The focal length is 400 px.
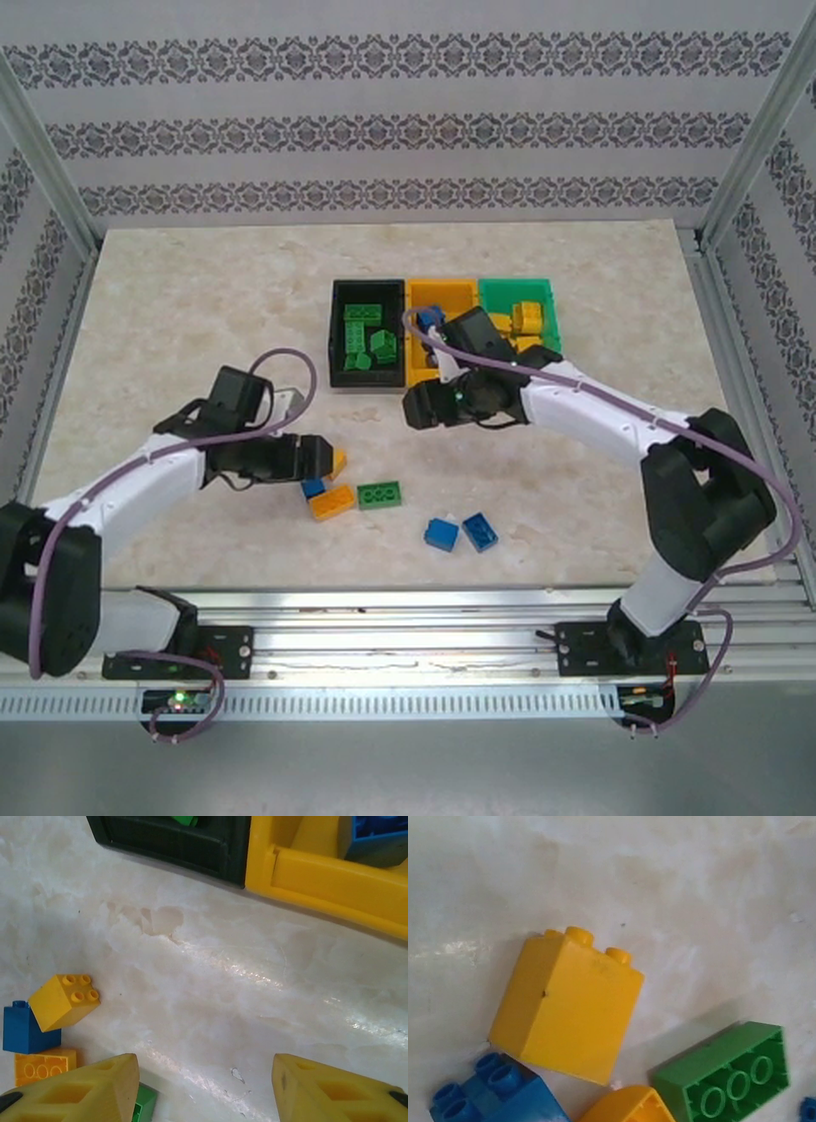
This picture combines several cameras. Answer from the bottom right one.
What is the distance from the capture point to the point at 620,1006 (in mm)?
126

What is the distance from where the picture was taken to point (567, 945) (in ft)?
0.377

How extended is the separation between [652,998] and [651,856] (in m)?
0.059

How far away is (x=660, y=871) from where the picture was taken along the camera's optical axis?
0.570 ft

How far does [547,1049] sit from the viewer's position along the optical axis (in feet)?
0.367

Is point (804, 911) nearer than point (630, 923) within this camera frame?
No

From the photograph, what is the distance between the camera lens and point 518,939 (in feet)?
0.457

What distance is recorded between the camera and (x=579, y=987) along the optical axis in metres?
0.117

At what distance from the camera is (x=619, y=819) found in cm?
16.1

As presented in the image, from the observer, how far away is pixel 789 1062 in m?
0.230

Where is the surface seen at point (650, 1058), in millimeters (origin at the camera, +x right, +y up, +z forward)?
(17, -39, 174)

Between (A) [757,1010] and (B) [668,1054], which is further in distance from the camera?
(A) [757,1010]

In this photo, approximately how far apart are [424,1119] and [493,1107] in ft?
0.113

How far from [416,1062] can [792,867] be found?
0.205 meters

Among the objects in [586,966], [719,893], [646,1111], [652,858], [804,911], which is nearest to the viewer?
[586,966]

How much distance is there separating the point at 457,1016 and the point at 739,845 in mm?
152

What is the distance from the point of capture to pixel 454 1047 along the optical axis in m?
0.128

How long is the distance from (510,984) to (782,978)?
6.06 inches

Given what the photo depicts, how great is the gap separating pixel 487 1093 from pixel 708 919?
12.7 centimetres

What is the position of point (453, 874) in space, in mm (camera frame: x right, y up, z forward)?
(-51, 30, 127)

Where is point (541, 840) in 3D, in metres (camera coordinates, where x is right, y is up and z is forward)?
(-0.025, 0.045, 0.143)

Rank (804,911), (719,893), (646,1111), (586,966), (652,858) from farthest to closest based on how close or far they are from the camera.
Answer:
(804,911) → (719,893) → (652,858) → (646,1111) → (586,966)

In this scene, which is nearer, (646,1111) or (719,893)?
(646,1111)
